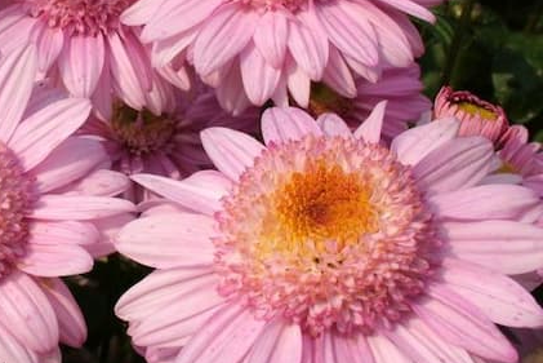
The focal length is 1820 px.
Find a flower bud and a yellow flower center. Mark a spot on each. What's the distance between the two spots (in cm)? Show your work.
Flower bud: pixel (472, 114), depth ≈ 40.6 cm
Yellow flower center: pixel (319, 209), depth ≈ 34.1 cm
Gap across the image ≈ 4.5 cm
Depth gap = 40.6 − 34.1 = 6.5 cm
Straight-line distance = √(gap across the image² + depth gap²) = √(4.5² + 6.5²) = 7.9 cm
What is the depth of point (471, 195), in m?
0.341
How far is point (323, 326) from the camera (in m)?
0.331
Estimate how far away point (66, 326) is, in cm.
35.0
